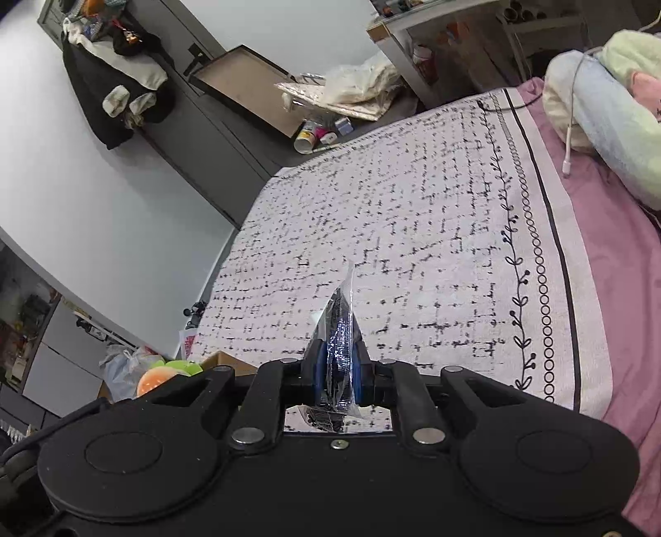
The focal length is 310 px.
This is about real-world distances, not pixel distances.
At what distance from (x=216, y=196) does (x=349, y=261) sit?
4.854 feet

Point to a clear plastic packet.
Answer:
(341, 331)

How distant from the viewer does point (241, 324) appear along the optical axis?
20.89 inches

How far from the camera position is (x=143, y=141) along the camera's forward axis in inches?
52.33

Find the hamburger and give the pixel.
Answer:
(159, 378)

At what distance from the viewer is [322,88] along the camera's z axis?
810mm

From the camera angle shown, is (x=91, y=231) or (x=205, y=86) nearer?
(x=205, y=86)

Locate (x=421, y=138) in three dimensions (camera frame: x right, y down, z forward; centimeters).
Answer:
(15.1, -25.0, 52.3)

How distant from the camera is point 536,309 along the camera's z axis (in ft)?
0.829

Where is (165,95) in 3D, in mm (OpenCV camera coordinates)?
(-785, -796, 1057)

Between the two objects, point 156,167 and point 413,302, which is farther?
point 156,167

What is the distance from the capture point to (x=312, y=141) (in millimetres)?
897

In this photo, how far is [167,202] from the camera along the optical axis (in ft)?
4.769

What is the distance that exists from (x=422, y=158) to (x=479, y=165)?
118 mm

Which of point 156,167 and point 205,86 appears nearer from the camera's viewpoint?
point 205,86

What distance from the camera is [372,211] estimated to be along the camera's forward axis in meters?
0.488

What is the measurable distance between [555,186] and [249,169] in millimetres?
1415

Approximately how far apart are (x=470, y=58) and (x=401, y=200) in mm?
620

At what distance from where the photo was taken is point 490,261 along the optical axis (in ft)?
0.990

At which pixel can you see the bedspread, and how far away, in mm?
(413, 215), 414 mm
